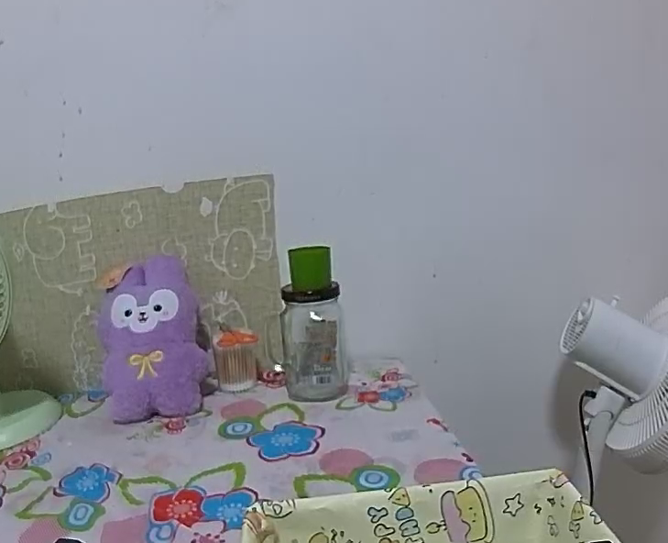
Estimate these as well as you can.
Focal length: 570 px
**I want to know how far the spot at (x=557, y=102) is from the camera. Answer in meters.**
0.815

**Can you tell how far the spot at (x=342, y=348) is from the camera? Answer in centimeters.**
69.6

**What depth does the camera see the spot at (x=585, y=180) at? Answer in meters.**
0.843

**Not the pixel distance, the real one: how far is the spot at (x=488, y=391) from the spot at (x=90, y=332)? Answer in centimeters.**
62.8

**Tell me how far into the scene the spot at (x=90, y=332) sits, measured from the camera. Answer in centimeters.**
77.4

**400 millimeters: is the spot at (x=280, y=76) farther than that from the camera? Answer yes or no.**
Yes.

